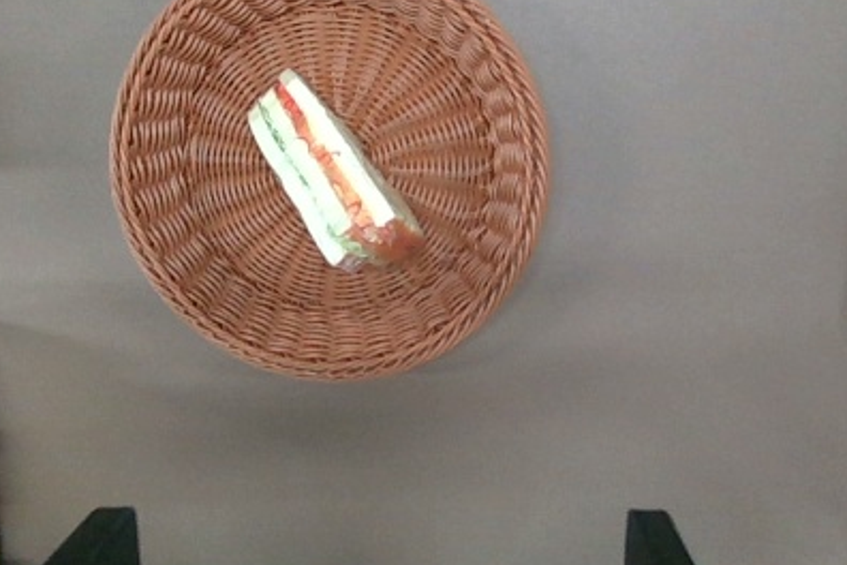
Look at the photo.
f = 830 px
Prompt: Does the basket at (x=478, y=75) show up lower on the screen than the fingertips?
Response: no

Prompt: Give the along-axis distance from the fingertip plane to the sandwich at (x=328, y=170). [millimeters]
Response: around 361 mm

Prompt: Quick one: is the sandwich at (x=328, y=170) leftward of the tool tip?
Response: yes

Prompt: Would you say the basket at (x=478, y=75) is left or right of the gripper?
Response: right

